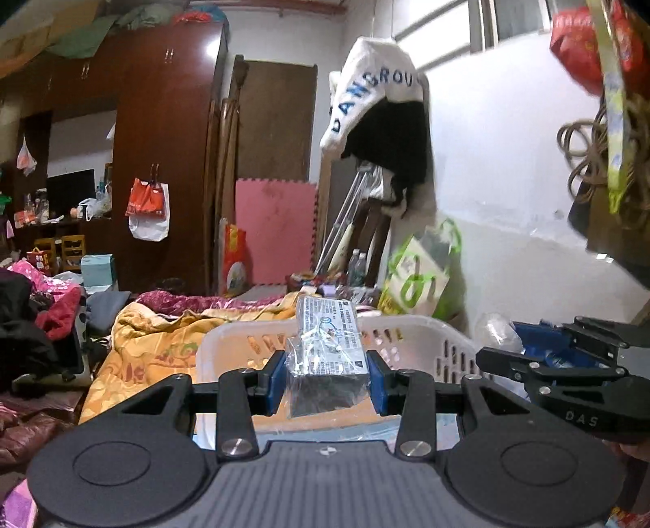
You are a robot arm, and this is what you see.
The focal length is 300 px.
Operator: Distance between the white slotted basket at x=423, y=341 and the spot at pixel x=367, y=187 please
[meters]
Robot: Estimated: 1.38 m.
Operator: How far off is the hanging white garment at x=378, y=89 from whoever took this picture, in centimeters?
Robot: I'd say 99 cm.
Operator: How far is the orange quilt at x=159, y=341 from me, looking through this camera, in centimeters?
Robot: Depth: 89 cm.
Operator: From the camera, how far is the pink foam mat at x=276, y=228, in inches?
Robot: It's roughly 104 in from the lens.
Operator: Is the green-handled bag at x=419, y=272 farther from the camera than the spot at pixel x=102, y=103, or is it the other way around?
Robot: the spot at pixel x=102, y=103
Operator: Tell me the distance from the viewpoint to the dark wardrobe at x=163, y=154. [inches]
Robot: The depth is 72 in.
